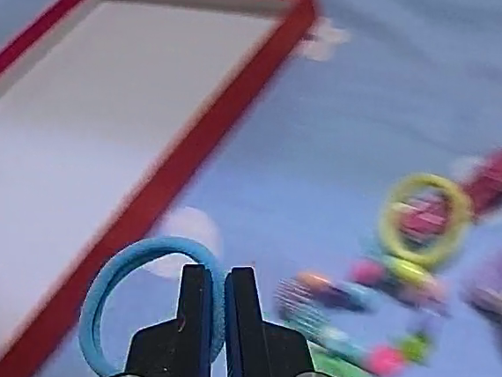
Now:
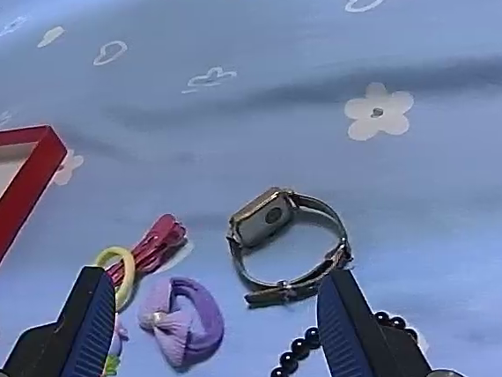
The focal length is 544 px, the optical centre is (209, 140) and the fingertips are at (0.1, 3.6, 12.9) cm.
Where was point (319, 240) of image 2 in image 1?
out of view
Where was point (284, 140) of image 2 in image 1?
out of view
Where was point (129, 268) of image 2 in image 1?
[461, 211]
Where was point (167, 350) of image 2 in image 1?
out of view
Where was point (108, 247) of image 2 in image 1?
[420, 172]
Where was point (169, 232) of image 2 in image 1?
out of view
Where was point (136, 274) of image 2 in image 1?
[469, 223]
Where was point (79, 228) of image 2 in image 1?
[354, 129]
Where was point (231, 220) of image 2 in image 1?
out of view
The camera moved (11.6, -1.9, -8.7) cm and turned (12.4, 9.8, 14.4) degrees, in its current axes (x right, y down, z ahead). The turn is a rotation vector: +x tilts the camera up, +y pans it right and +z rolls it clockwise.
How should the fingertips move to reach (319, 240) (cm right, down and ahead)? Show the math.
Match in image 1: out of view, so can't triangulate
Depth ≈ 26.4 cm
Right of the camera ≈ 5.5 cm
Down from the camera ≈ 5.0 cm
Offset = (right, down, depth) − fingertips = (5.5, 5.0, 26.4) − (0.1, 3.6, 12.9) = (5.4, 1.4, 13.5) cm
Would closing now pinch that exact spot? no
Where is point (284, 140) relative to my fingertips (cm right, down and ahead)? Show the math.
Match in image 1: out of view, so can't triangulate
Depth ≈ 32.9 cm
Right of the camera = (x − centre x) × depth ÷ focal length = (284 − 209) × 32.9 ÷ 544 = 4.5 cm
Down from the camera = (y − centre y) × depth ÷ focal length = (140 − 140) × 32.9 ÷ 544 = 0.0 cm
Offset = (right, down, depth) − fingertips = (4.5, 0.0, 32.9) − (0.1, 3.6, 12.9) = (4.4, -3.6, 20.0) cm
Would closing now pinch that exact spot? no
